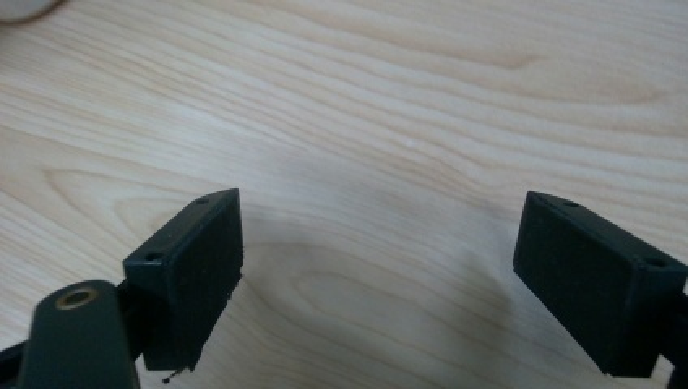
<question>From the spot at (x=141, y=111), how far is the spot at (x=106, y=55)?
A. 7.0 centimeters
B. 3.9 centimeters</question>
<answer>B.</answer>
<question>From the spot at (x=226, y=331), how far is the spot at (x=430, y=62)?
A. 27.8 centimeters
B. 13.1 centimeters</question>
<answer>B.</answer>
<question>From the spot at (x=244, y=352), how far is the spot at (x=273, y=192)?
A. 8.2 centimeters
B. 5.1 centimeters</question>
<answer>B.</answer>
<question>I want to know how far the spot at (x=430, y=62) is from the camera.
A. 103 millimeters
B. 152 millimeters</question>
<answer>B.</answer>
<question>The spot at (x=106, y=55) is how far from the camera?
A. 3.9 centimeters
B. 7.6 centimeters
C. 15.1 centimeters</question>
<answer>C.</answer>
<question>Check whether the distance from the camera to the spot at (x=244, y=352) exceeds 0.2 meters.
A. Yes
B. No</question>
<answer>B.</answer>
